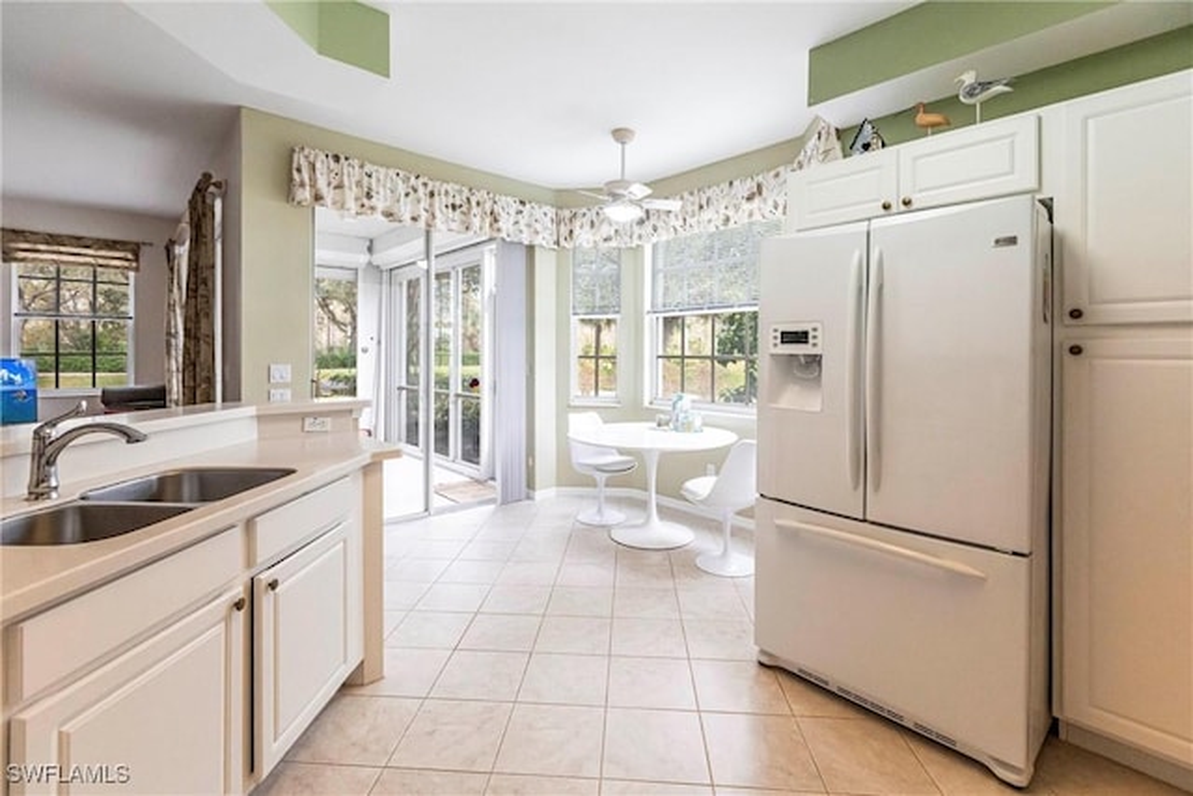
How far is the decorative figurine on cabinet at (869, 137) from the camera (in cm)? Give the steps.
Opposite edges: (850, 144), (885, 144)
True size ≈ 15.6 cm
Size in pixels = 885 - 850 = 35 px
Focal length ≈ 550 px
Depth = focal length × true size / size in pixels = 550 × 15.6 / 35 = 245.1 cm
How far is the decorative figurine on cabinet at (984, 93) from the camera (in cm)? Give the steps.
Opposite edges: (1011, 79), (975, 116)
True size ≈ 19.7 cm
Size in pixels = √((1011 - 975)² + (116 - 79)²) = 52 px
Depth = focal length × true size / size in pixels = 550 × 19.7 / 52 = 208.4 cm
